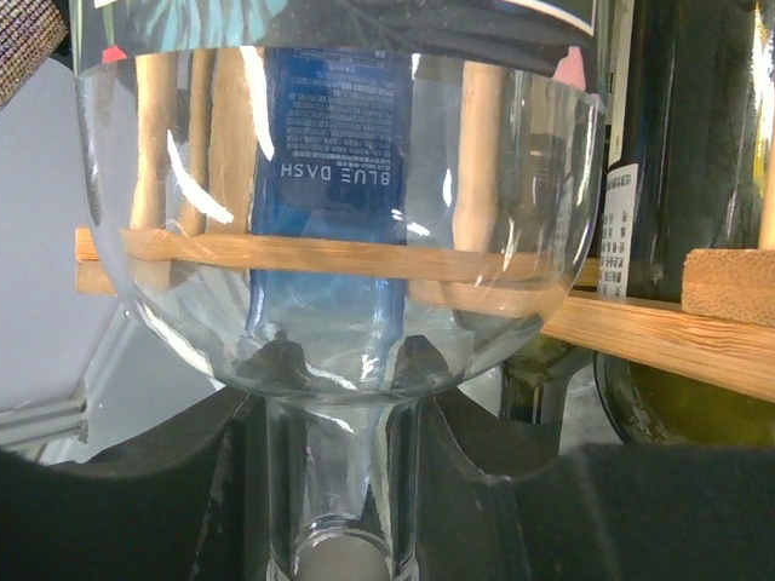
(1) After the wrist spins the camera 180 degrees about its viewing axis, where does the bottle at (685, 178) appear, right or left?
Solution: left
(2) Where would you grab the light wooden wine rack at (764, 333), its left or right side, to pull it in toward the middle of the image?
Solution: left
